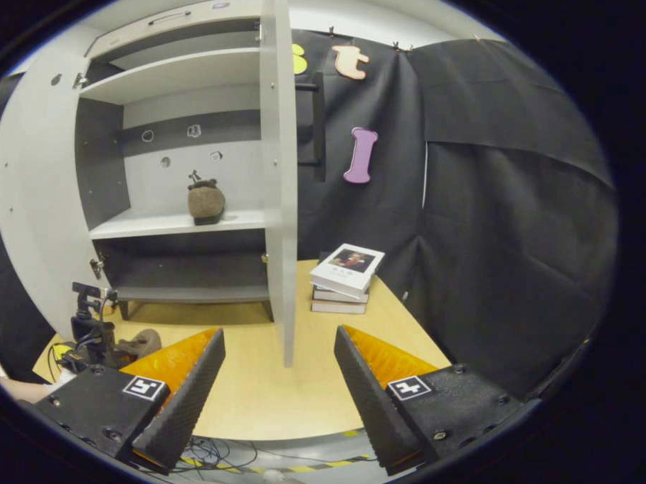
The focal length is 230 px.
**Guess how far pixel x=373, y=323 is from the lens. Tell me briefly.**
Depth: 61.0 centimeters.

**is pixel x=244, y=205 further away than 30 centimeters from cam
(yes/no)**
yes

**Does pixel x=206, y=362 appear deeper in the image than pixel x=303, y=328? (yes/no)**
no

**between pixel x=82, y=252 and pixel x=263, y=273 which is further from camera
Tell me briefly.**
The more distant is pixel x=263, y=273.

